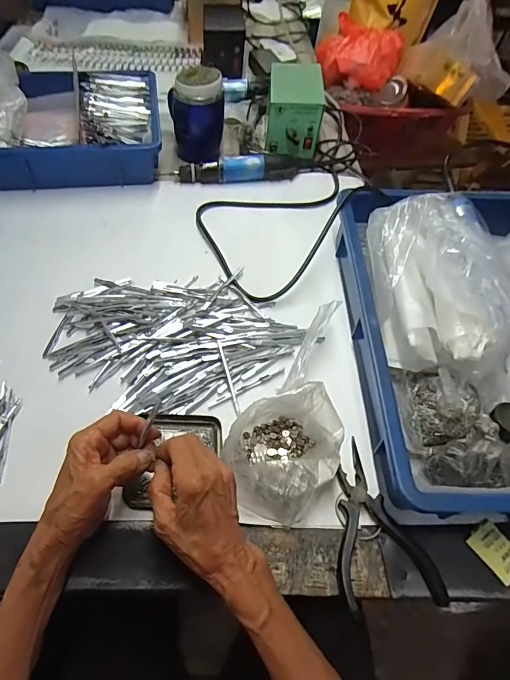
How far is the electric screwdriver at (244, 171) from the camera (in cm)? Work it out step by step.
Edges: (168, 173), (315, 166)
Physical size parallel to the image plane ≈ 25.1 cm
Size in the image = √((315 - 168)² + (173 - 166)²) = 147 px
Focal length ≈ 400 px
Depth = focal length × physical size / size in the image = 400 × 25.1 / 147 = 68.3 cm
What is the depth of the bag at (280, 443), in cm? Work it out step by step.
Edges: (256, 400), (303, 519)
Physical size parallel to the image plane ≈ 12.3 cm
Size in the image = √((303 - 256)² + (519 - 400)²) = 128 px
Depth = focal length × physical size / size in the image = 400 × 12.3 / 128 = 38.4 cm
